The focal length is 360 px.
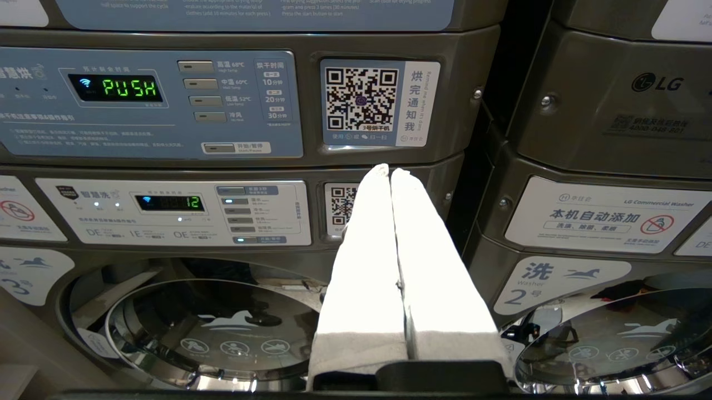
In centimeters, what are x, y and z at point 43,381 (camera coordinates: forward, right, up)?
(78.2, -68.2, -38.6)

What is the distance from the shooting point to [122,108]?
1.039ft

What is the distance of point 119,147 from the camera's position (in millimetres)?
345

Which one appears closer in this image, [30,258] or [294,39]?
[294,39]

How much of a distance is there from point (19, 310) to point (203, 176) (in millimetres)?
517

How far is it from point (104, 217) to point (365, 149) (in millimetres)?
311

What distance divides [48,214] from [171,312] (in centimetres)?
26.0

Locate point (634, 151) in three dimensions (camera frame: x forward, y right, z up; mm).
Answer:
(357, 271, 50)

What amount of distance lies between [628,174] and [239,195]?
0.407 m

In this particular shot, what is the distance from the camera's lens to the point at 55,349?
2.339 feet

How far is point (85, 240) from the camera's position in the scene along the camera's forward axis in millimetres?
449

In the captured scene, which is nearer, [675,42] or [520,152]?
[675,42]

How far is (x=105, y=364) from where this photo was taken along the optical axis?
2.403 feet

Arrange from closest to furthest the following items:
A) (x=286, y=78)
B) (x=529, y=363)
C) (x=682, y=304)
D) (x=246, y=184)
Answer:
(x=286, y=78), (x=246, y=184), (x=682, y=304), (x=529, y=363)

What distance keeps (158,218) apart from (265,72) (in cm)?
22.9

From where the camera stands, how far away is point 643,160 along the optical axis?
1.188 ft

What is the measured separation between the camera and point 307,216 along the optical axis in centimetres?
41.9

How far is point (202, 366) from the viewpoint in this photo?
0.730 m

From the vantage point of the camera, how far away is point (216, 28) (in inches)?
10.69

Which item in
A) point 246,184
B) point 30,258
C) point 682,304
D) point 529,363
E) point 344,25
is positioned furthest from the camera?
point 529,363

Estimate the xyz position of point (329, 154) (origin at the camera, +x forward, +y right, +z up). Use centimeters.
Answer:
(36.1, -2.9, 4.8)

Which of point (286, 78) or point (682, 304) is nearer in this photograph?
point (286, 78)

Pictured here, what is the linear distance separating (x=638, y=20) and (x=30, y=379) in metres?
1.130
